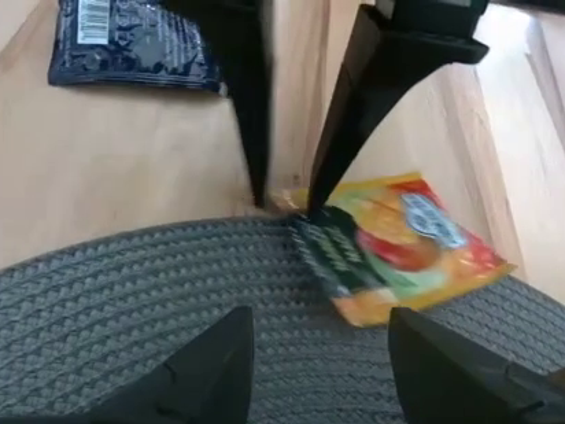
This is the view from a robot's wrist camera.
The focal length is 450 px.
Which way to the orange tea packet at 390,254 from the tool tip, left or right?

right

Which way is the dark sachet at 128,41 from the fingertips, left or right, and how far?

left by 8 centimetres

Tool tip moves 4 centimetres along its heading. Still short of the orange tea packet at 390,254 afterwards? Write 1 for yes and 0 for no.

1

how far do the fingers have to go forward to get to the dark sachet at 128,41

around 11 centimetres

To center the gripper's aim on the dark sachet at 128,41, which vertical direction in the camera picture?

up

